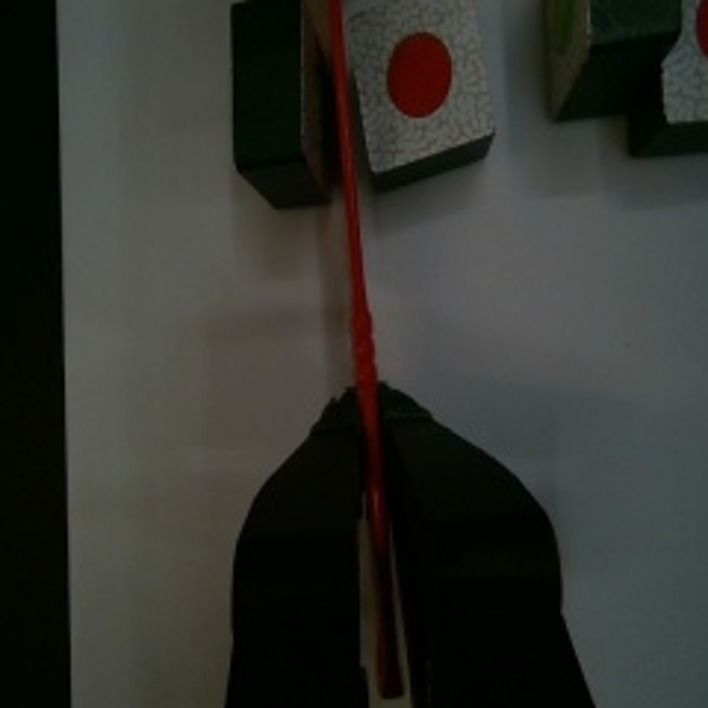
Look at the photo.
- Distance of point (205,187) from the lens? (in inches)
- 6.4 inches.
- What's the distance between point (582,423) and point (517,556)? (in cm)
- 8.5 centimetres.
